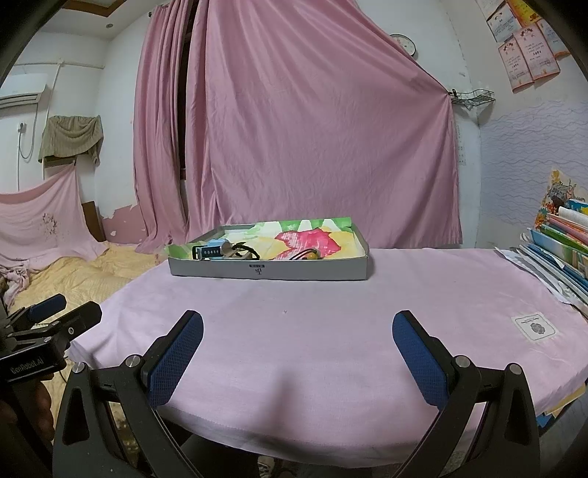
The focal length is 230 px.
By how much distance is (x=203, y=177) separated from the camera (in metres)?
1.158

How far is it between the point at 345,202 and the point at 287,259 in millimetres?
802

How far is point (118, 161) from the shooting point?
1548 mm

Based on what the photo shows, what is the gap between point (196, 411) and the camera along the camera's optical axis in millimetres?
127

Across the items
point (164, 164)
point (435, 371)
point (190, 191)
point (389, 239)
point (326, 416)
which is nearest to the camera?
point (435, 371)

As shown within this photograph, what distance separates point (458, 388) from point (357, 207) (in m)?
1.135

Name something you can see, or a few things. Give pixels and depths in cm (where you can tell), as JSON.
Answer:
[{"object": "small white label", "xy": [533, 327]}, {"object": "blue watch", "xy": [211, 250], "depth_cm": 37.7}, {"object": "yellow bead", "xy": [312, 254]}, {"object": "grey tray", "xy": [268, 271], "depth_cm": 33.6}]

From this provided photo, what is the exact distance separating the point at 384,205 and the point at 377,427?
3.641ft

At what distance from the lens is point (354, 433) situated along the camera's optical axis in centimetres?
11.0

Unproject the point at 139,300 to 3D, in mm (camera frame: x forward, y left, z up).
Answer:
(283, 243, -81)

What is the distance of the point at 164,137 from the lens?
1.244m

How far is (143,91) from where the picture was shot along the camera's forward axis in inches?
47.81

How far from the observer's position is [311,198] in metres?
1.147

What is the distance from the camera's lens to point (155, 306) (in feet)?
0.888

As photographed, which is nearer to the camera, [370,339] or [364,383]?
[364,383]

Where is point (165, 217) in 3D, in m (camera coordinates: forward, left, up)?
(1.566, 1.025, 0.240)

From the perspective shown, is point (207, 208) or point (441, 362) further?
point (207, 208)

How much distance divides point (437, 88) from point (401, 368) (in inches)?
54.71
